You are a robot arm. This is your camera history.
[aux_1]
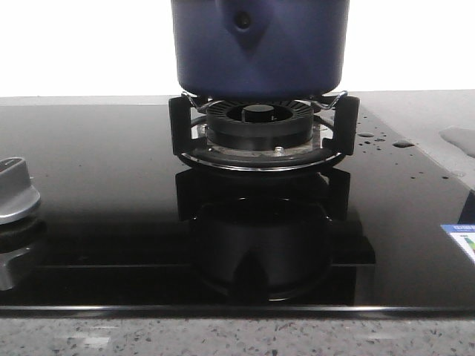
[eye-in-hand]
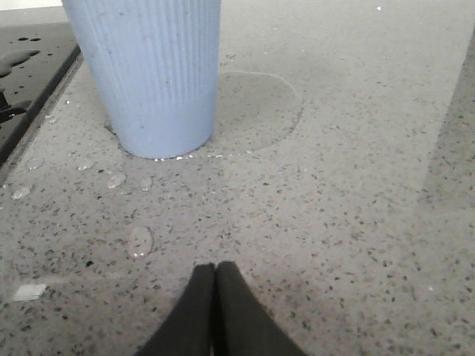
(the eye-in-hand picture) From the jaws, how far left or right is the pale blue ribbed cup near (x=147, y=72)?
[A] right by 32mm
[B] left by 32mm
B
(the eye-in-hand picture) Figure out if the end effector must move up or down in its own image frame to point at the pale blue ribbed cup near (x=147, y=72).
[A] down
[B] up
B
